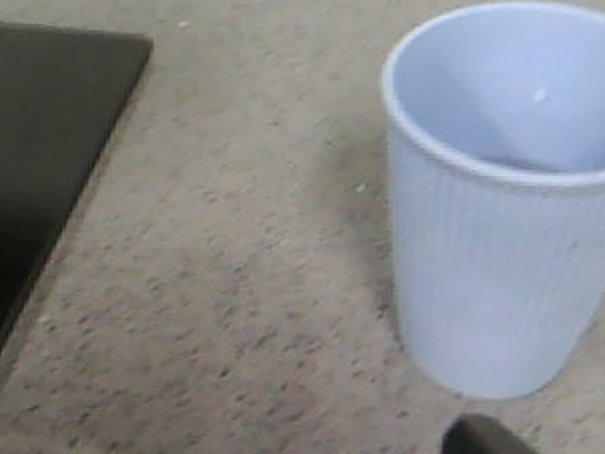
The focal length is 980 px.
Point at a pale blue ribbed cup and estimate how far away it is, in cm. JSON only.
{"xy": [543, 119], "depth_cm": 29.8}
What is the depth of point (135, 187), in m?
0.411
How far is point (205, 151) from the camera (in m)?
0.426
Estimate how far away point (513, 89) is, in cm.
29.6
